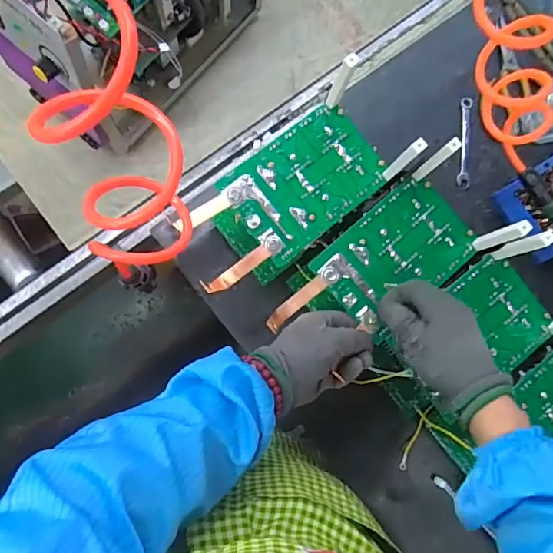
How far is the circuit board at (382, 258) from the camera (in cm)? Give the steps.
Edges: (339, 305), (451, 207)
Physical size parallel to the image plane ≈ 15.9 cm
Size in the image = √((451 − 339)² + (305 − 207)²) = 149 px
Focal length ≈ 470 px
Distance from the camera = focal length × physical size ÷ size in the image = 470 × 15.9 ÷ 149 = 50.2 cm
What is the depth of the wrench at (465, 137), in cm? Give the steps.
Edges: (467, 97), (462, 189)
Physical size parallel to the image plane ≈ 13.2 cm
Size in the image = √((467 − 462)² + (189 − 97)²) = 92 px
Distance from the camera = focal length × physical size ÷ size in the image = 470 × 13.2 ÷ 92 = 67.4 cm
